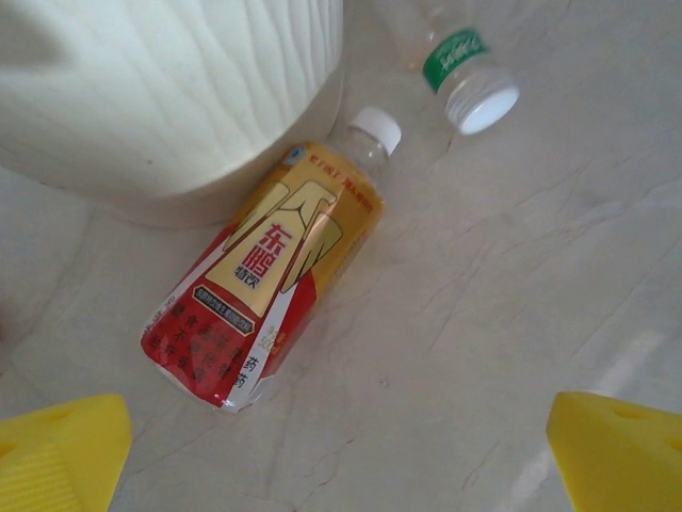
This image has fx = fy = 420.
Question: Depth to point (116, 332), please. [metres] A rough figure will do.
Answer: 0.27 m

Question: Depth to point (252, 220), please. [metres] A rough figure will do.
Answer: 0.21 m

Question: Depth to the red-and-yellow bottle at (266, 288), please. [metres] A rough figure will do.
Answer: 0.20 m

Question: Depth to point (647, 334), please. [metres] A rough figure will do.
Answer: 0.24 m

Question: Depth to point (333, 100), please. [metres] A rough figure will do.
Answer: 0.27 m

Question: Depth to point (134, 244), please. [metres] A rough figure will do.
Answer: 0.28 m

